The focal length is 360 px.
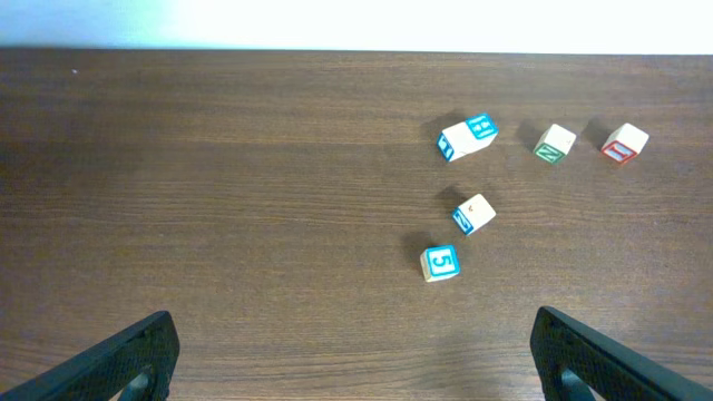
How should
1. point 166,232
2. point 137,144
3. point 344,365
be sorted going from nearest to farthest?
point 344,365, point 166,232, point 137,144

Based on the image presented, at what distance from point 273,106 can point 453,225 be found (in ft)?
0.90

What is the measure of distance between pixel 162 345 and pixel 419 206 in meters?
0.36

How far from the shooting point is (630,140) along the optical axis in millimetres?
429

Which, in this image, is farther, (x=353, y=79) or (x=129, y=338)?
(x=353, y=79)

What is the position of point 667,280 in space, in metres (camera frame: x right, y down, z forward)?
(0.348, 0.088, 0.402)

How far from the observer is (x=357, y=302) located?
386 mm

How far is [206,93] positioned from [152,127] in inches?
3.22

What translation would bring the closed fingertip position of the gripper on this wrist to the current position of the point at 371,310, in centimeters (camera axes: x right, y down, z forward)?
(1.6, 8.2, 28.9)

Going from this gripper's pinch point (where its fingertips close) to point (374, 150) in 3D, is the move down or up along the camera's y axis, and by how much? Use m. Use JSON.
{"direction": "up", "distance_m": 0.097}

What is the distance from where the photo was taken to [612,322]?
384 mm

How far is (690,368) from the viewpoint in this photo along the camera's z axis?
1.213 feet

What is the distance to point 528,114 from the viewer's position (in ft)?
1.56

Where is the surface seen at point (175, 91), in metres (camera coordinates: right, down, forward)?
(-0.243, -0.146, 0.478)

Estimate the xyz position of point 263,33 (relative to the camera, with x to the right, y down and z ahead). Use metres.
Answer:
(-0.128, -0.228, 0.488)

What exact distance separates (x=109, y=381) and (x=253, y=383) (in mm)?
326

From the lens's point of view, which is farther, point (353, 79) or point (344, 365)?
point (353, 79)

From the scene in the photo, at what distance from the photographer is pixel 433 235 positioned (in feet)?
1.36

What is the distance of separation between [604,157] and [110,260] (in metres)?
0.60

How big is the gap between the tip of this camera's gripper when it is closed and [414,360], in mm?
306

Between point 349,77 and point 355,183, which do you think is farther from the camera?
point 349,77

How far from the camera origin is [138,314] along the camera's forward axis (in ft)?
1.24

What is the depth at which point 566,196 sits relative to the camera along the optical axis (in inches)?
17.14

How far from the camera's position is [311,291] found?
390 millimetres

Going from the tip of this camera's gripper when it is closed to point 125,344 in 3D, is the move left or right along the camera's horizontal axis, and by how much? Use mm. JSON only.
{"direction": "left", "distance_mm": 47}

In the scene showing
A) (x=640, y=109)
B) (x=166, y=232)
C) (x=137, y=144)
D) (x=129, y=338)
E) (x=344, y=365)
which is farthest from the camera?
(x=640, y=109)

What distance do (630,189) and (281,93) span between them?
1.501 feet
